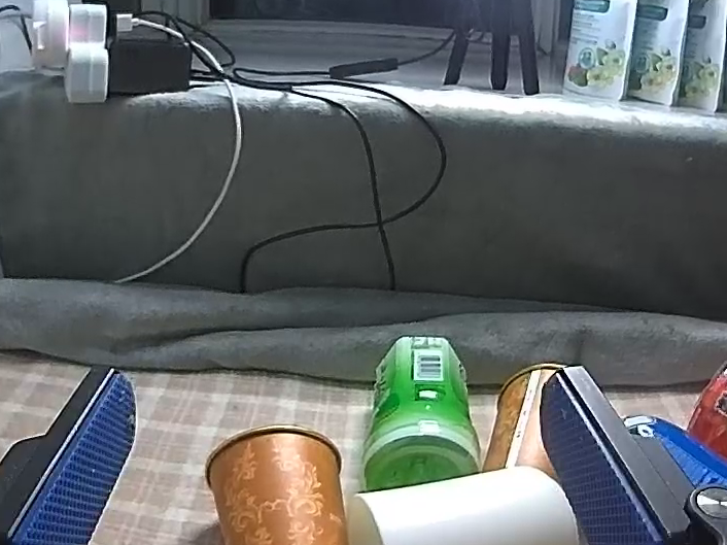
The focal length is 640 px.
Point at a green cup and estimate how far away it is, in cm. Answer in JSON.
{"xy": [420, 429], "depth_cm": 31.8}
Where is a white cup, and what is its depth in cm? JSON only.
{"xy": [464, 539], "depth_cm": 23.9}
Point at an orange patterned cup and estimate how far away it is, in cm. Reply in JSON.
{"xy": [281, 523], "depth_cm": 25.8}
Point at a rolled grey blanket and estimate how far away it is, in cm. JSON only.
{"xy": [524, 335], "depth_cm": 44.9}
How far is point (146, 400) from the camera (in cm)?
42.0
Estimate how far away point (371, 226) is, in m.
0.467
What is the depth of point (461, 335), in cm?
44.9
